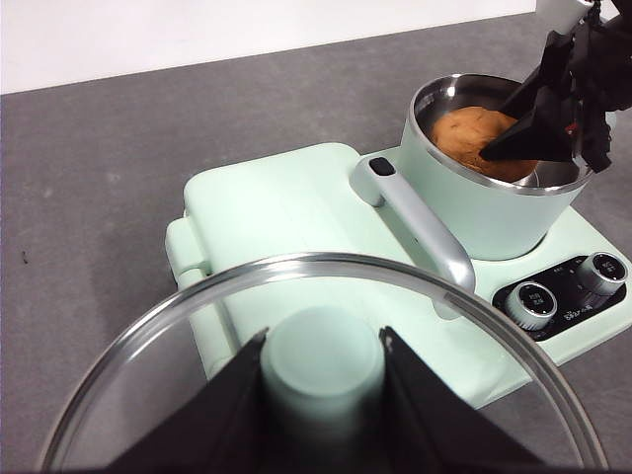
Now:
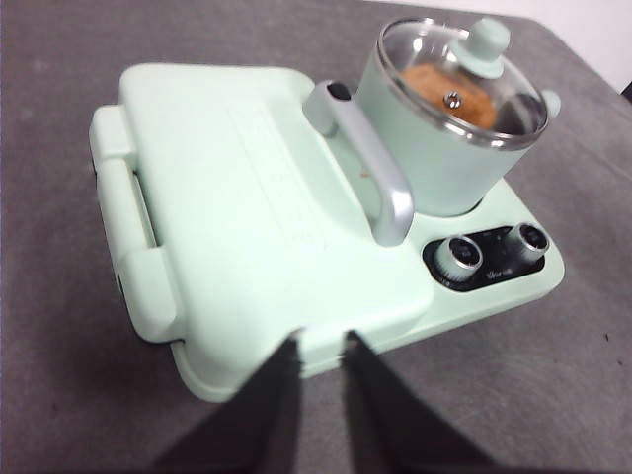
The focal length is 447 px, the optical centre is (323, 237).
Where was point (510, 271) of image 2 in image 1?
[589, 307]
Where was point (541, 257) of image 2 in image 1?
[621, 286]
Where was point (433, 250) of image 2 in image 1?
[503, 300]
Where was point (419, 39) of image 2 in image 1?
[451, 87]
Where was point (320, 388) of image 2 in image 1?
hidden
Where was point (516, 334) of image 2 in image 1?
[608, 366]
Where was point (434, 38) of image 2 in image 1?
[466, 84]
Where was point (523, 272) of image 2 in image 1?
[604, 305]
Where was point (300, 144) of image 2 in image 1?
[352, 219]
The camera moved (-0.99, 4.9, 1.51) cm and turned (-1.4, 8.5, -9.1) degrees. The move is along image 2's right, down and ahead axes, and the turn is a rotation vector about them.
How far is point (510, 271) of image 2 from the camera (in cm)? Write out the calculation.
Match in image 1: (589, 307)
Lens distortion: small
With the camera's turn undone = (589, 307) rotated by (1.4, -8.5, 9.1) degrees = (493, 325)
Shift in y = 325 − 271 = 54 px
Pixels from centre = 325 − 237 = 88 px
Depth = (focal length × move down − pixels from centre × move ahead) ÷ shift = (447 × 4.9 − 88 × 1.51) ÷ 54 = (2190.3 − 132.88) ÷ 54 = 2057.42 ÷ 54 = 38.1 cm
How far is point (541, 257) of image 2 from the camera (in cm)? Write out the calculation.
Match in image 1: (621, 286)
Lens distortion: small
With the camera's turn undone = (621, 286) rotated by (1.4, -8.5, 9.1) degrees = (523, 309)
Shift in y = 309 − 257 = 52 px
Pixels from centre = 309 − 237 = 72 px
Depth = (focal length × move down − pixels from centre × move ahead) ÷ shift = (447 × 4.9 − 72 × 1.51) ÷ 52 = (2190.3 − 108.72) ÷ 52 = 2081.58 ÷ 52 = 40.0 cm
